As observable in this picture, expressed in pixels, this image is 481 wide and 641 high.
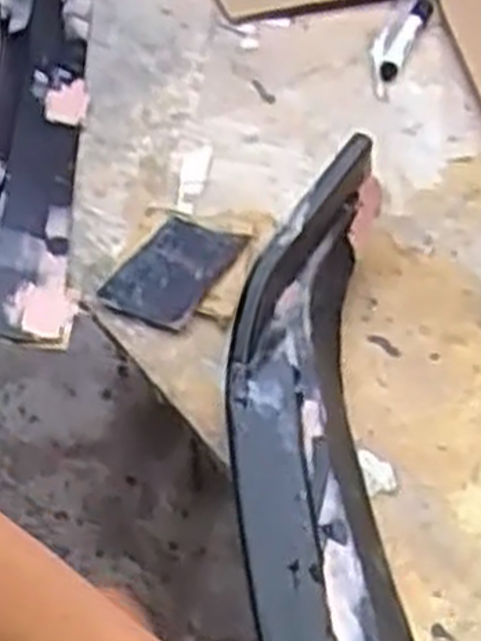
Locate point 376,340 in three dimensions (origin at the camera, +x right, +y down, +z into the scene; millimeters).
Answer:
(95, 15, 749)

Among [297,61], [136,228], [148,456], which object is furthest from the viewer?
[148,456]

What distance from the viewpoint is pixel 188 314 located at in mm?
762

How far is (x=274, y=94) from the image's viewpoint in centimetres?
97.3

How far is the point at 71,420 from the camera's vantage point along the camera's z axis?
148.9 cm

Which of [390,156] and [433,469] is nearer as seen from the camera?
[433,469]

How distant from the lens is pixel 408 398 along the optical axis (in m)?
0.707

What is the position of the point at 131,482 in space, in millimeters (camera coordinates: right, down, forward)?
(-139, 208, 1346)

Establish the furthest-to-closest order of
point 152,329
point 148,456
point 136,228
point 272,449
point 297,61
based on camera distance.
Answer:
1. point 148,456
2. point 297,61
3. point 136,228
4. point 152,329
5. point 272,449

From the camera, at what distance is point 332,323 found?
0.725 m

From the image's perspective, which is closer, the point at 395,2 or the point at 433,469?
the point at 433,469

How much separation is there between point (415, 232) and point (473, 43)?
11.17 inches

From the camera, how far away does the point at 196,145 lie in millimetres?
920

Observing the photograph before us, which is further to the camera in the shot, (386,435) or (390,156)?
(390,156)

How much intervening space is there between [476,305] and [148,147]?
31.4cm

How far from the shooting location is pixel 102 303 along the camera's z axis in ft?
2.523

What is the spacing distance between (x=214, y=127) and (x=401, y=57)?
0.214 metres

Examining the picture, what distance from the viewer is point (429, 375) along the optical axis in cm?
73.0

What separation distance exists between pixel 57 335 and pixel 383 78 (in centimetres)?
43.4

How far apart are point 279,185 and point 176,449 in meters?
0.585

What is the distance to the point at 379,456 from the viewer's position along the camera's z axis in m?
0.664

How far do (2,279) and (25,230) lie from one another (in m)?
0.057

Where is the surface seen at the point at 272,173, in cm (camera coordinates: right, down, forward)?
(2.7, -12.1, 90.9)
